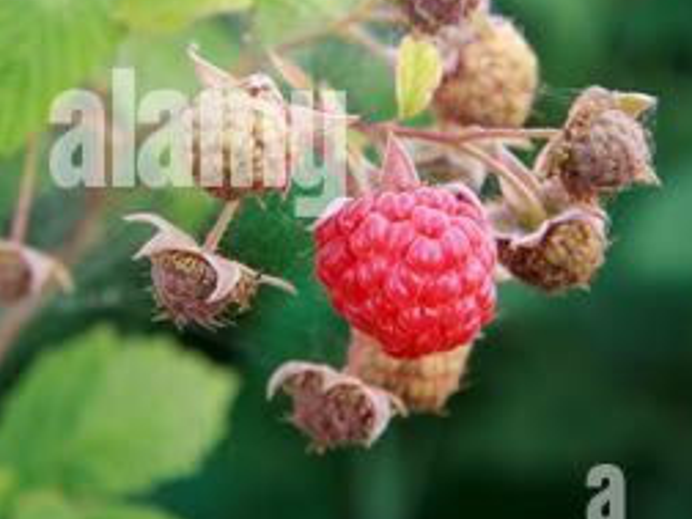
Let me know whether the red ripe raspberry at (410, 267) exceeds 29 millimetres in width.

nope

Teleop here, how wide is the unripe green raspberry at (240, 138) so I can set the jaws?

10 millimetres

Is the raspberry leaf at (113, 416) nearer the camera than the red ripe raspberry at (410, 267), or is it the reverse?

the red ripe raspberry

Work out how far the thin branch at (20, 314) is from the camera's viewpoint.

327 millimetres

